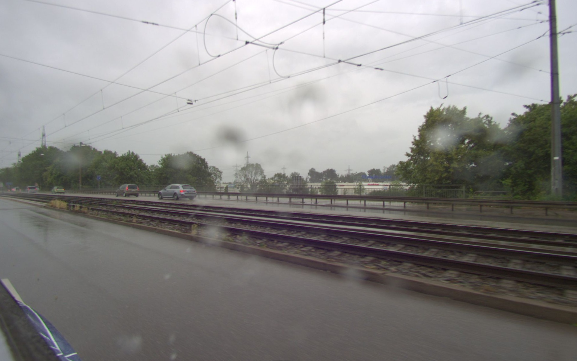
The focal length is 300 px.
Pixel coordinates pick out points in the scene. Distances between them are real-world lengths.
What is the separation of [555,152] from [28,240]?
80.3ft

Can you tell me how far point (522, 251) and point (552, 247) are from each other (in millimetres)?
954

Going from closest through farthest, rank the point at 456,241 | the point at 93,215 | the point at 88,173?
1. the point at 456,241
2. the point at 93,215
3. the point at 88,173

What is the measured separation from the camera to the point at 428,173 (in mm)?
24357

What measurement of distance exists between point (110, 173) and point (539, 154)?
72455mm

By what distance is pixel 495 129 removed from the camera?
856 inches

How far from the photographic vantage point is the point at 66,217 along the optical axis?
49.5 ft

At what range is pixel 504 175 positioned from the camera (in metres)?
19.9

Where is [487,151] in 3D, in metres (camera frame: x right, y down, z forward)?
(14.83, -1.96, 21.85)

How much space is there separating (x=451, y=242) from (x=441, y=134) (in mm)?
19309

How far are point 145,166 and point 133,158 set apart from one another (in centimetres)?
380

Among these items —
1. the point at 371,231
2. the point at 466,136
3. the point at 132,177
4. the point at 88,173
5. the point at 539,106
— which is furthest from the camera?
the point at 88,173

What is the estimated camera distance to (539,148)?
1946 cm

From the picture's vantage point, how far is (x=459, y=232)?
28.1 ft

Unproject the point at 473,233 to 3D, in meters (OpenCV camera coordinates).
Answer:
(5.22, 1.46, 8.25)

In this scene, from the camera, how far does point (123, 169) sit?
6714 centimetres

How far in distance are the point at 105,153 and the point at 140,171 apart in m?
13.6

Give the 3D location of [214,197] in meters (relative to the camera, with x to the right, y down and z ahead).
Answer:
(-7.28, 1.80, 31.18)

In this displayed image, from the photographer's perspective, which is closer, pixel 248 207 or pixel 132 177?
pixel 248 207

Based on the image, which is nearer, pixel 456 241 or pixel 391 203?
pixel 456 241

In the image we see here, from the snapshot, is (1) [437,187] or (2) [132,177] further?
(2) [132,177]

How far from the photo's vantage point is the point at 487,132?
72.4 ft

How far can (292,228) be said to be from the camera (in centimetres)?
940
